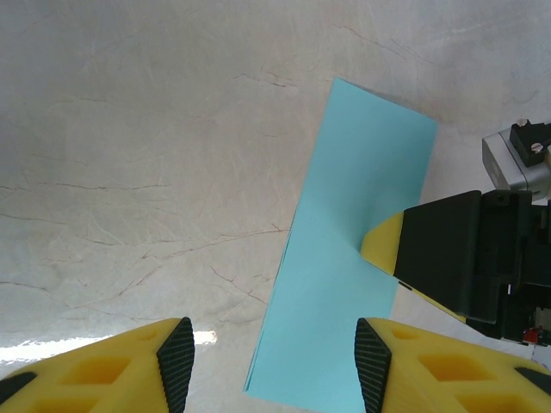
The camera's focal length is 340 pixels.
viewer distance to the spot at <325, 28>:
19.3 cm.
depth to the spot at <300, 241>:
20.7 cm.
estimated depth of the spot at <121, 372>:
6.7 cm.
the spot at <436, 354> depth from viewpoint:
7.0 cm.
range to the spot at <337, 197>:
22.0 cm.
3D dist the spot at <54, 118> to the spot at <399, 156>:
21.9 cm.
farther of the spot at <399, 156> and the spot at <54, 118>:
The spot at <399, 156>.
